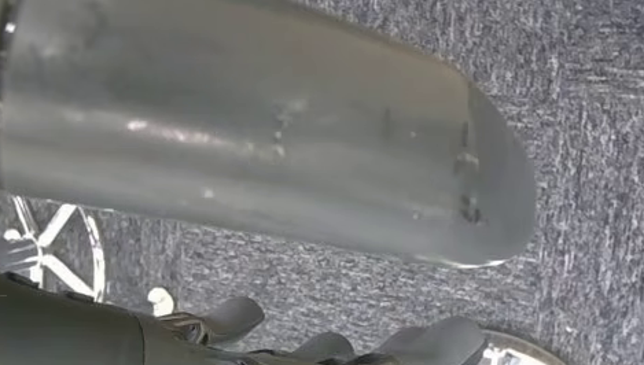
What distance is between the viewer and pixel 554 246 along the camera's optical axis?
63.4cm

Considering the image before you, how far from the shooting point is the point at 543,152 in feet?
2.068

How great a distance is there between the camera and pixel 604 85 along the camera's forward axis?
23.46 inches

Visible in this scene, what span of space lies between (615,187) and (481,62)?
0.192m

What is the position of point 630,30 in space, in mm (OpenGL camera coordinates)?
(303, 149, -579)

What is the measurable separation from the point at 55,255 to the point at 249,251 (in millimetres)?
293

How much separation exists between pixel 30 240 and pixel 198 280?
262mm

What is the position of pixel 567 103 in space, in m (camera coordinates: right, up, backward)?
(0.255, 0.082, -0.614)

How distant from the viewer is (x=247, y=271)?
812mm

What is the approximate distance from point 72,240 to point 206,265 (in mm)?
198

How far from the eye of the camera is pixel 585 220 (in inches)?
24.31

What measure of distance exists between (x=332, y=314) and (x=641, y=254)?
0.366 metres

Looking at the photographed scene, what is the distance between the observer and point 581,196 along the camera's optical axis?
617mm

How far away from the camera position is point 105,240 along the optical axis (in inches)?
35.84

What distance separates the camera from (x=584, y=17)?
0.597m

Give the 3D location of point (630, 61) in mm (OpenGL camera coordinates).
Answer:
(305, 120, -583)

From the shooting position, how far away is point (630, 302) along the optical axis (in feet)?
1.989
